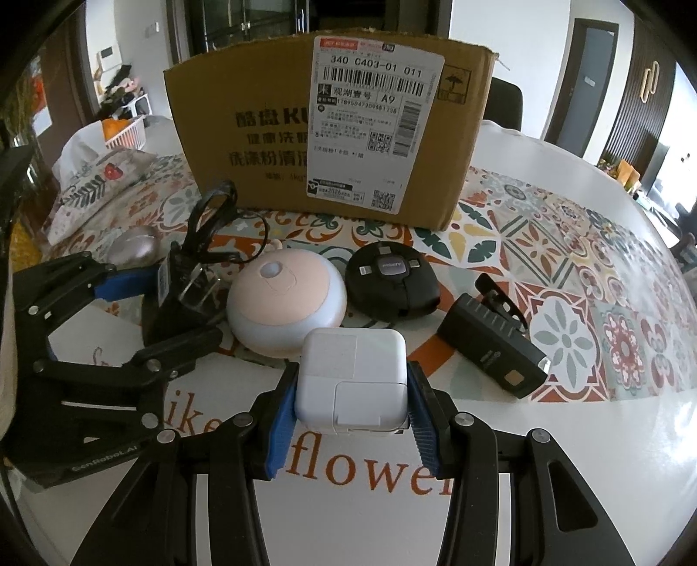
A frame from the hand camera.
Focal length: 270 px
Q: Find the distance between the white square charger seen at (353, 383) and the camera. In millimetres, please.
A: From the lens, the white square charger seen at (353, 383) is about 99 mm away.
Q: How far from the camera would you say point (385, 224) is, in millimetres?
A: In camera coordinates, point (385, 224) has a depth of 218 mm.
Q: I'd like the distance from the camera to the open cardboard box seen at (331, 126). In millimetres, please.
A: The open cardboard box seen at (331, 126) sits 149 mm from the camera.
Q: From the pink-and-white round lamp seen at (288, 305), how far is the open cardboard box seen at (331, 126), in millimetres?
A: Taking depth into account, the pink-and-white round lamp seen at (288, 305) and the open cardboard box seen at (331, 126) are 118 mm apart.
Q: Can you estimate how far point (341, 70) is from the white square charger seen at (353, 383), in millimetres?
A: Measured point to point, the white square charger seen at (353, 383) and point (341, 70) are 167 mm apart.
Q: Now find how far point (280, 262) is from point (476, 208). In millimetres, please.
A: Between point (476, 208) and point (280, 262), the distance is 203 mm.
Q: Tell me the distance from the viewpoint to the pink-and-white round lamp seen at (288, 305). In millimetres, please.
A: By my estimate, the pink-and-white round lamp seen at (288, 305) is 134 mm from the camera.
